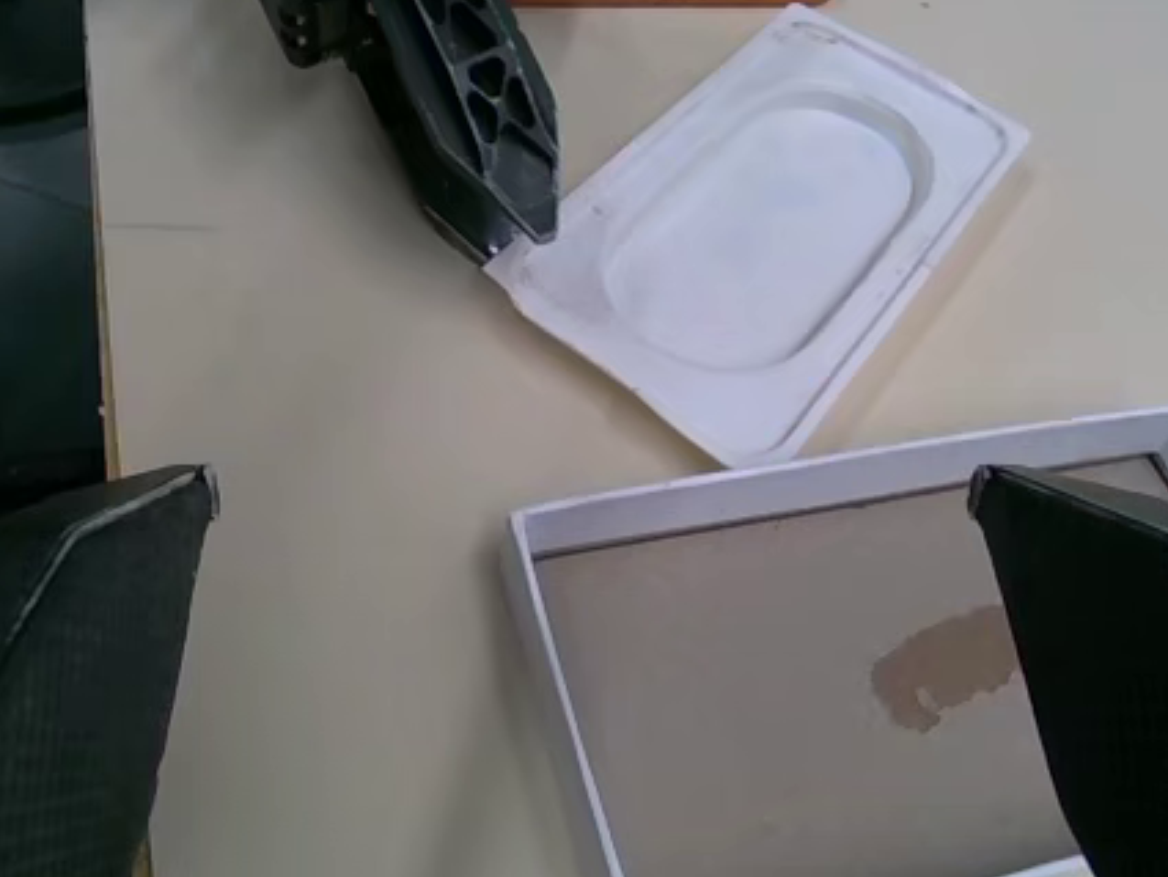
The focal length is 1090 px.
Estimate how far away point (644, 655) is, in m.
0.23
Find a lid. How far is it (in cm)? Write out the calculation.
Pixel: (737, 259)
Edge pixels: (651, 129), (896, 315)
Apparent size = √((896 - 651)² + (315 - 129)²) = 308 px
Real size ≈ 9.3 cm
Distance from the camera = focal length · real size / apparent size = 1090 · 9.3 / 308 = 32.9 cm
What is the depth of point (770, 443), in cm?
26.9
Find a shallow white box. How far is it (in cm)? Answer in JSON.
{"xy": [792, 738], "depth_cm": 22.3}
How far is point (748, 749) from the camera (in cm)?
22.0
